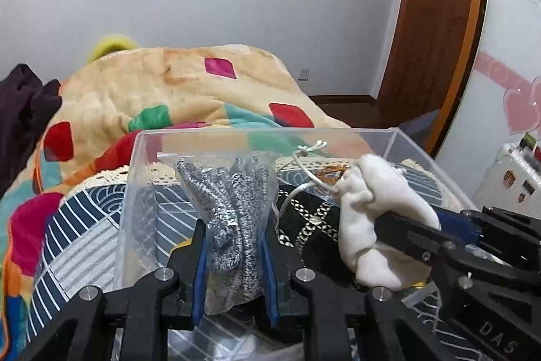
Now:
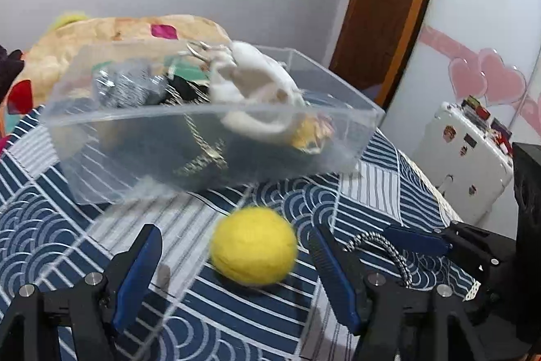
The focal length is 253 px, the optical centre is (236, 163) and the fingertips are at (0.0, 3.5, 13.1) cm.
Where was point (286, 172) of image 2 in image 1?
[399, 311]
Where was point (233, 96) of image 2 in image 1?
[368, 238]
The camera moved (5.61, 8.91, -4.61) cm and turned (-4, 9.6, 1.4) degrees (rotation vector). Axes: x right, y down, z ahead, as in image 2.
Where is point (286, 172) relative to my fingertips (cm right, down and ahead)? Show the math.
Same point in image 1: (399, 311)
Lens distortion: too large to triangulate
Depth ≈ 20.4 cm
Right of the camera = (x - centre x) * depth / focal length = (286 - 236) * 20.4 / 253 = 4.0 cm
Down from the camera = (y - centre y) * depth / focal length = (172 - 163) * 20.4 / 253 = 0.7 cm
Offset = (right, down, depth) - fingertips = (4.0, 0.7, 20.4) - (0.0, 3.5, 13.1) = (4.0, -2.8, 7.3) cm
Between the fingers? no
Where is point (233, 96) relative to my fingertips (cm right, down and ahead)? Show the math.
Same point in image 1: (368, 238)
Lens distortion: too large to triangulate
Depth ≈ 17.9 cm
Right of the camera = (x - centre x) * depth / focal length = (233 - 236) * 17.9 / 253 = -0.2 cm
Down from the camera = (y - centre y) * depth / focal length = (96 - 163) * 17.9 / 253 = -4.7 cm
Offset = (right, down, depth) - fingertips = (-0.2, -4.7, 17.9) - (0.0, 3.5, 13.1) = (-0.2, -8.2, 4.8) cm
Between the fingers? no
